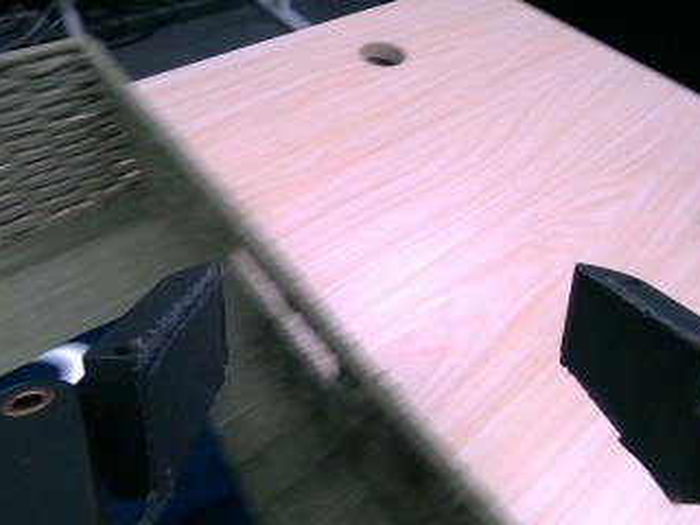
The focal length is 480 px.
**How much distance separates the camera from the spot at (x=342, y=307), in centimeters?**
Estimated at 31.0 cm.

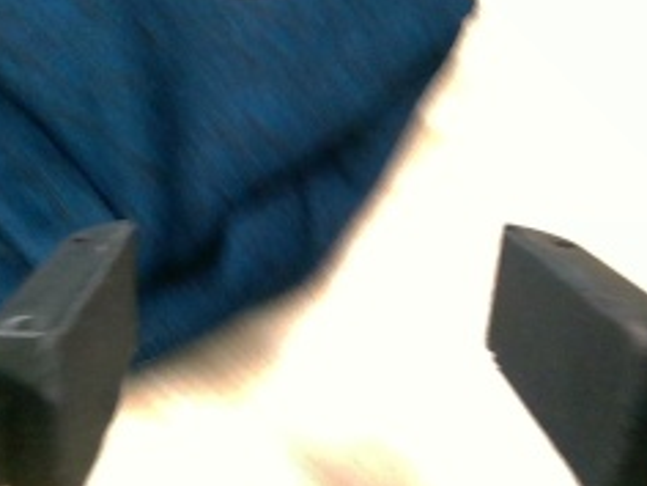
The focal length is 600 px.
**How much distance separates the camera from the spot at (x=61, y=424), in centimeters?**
Estimated at 6.2 cm.

